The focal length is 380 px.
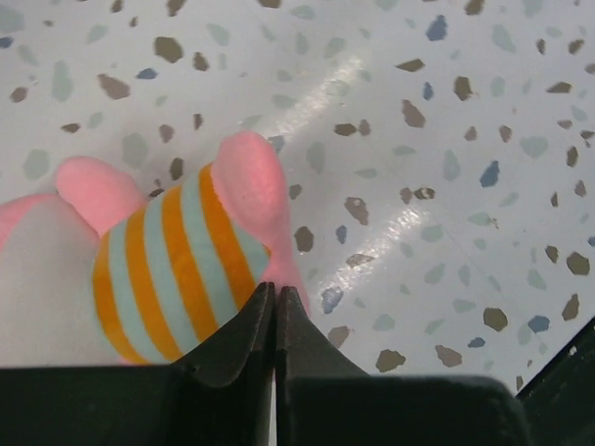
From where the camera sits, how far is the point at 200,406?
0.136ft

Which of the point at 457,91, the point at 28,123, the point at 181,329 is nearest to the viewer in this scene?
the point at 181,329

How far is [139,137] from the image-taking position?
0.235 meters

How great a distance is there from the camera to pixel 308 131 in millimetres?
244

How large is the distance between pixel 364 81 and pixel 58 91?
0.619 feet

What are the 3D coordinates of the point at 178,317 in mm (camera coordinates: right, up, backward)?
(-48, -38, -153)

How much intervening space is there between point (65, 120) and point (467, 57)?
0.259 metres

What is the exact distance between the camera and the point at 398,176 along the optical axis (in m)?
0.249

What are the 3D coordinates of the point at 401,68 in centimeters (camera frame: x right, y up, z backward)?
(6.8, 10.1, -24.9)

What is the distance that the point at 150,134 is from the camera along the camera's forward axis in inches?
9.26

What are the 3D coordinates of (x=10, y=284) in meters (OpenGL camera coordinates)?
(-0.122, -0.026, -0.161)

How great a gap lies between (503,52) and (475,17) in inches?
1.18

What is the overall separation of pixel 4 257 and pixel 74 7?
16.1 centimetres

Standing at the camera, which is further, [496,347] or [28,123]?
[496,347]

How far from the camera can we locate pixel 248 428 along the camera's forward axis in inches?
2.35

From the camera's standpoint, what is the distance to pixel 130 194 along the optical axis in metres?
0.186

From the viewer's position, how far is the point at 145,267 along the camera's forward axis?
0.157 metres

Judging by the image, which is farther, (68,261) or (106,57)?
(106,57)

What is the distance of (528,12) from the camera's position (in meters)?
0.257

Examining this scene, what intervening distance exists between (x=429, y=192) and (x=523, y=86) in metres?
0.098

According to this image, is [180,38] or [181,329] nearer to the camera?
[181,329]

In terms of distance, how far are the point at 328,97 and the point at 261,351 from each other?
19.7cm

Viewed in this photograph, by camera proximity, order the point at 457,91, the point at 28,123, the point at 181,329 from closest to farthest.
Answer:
1. the point at 181,329
2. the point at 28,123
3. the point at 457,91
